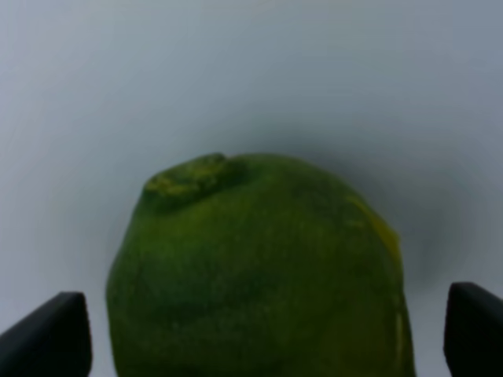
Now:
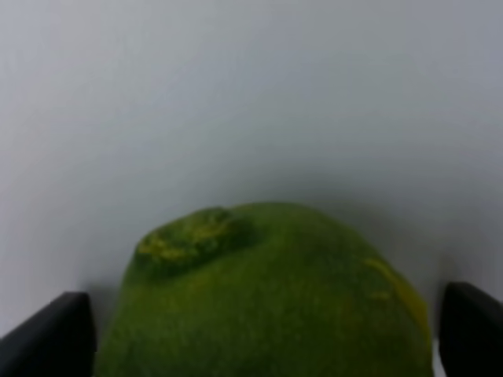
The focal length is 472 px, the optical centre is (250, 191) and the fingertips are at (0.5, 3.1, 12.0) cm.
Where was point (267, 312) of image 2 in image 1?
[259, 233]
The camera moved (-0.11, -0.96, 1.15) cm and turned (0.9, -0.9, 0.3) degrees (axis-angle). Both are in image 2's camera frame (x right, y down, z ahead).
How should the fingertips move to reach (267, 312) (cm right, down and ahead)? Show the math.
Same point in image 1: (259, 233)
Lens distortion: small
Corrected for the turn = (259, 233) rotated by (-0.9, 0.9, -0.3) degrees = (267, 240)
Parallax in y = 240 - 312 = -72 px
Pixels from centre = 240 - 191 = 49 px
Depth = (focal length × move down - pixels from centre × move ahead) / parallax = (472 × (-0.96) - 49 × 1.15) / (-72) = (-453.12 - 56.35) / (-72) = -509.47 / (-72) = 7.1 cm
Right of the camera = (x - centre x) × depth / focal length = (267 - 250) × 7.1 / 472 = 0.3 cm
Down from the camera = (y - centre y) × depth / focal length = (312 - 191) × 7.1 / 472 = 1.8 cm
From the fingertips = (right, down, depth) - fingertips = (0.3, 1.8, 7.1) - (0.5, 3.1, 12.0) = (-0.2, -1.3, -4.9) cm
Between the fingers? no
